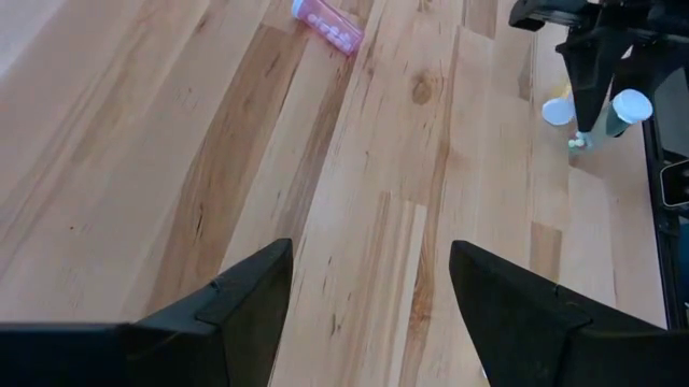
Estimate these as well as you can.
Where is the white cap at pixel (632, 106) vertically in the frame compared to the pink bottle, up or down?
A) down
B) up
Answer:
A)
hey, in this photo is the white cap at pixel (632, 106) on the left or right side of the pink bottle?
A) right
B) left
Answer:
A)
